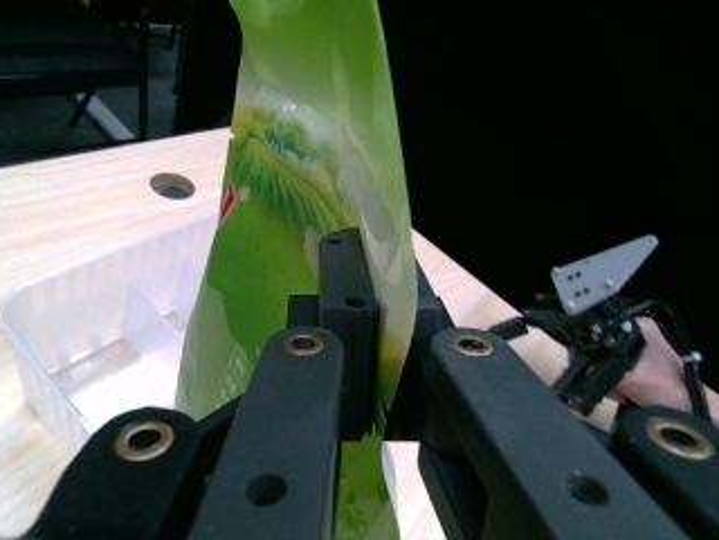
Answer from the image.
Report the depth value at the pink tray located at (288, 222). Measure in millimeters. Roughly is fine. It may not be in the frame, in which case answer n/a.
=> n/a
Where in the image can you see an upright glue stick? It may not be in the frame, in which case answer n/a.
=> n/a
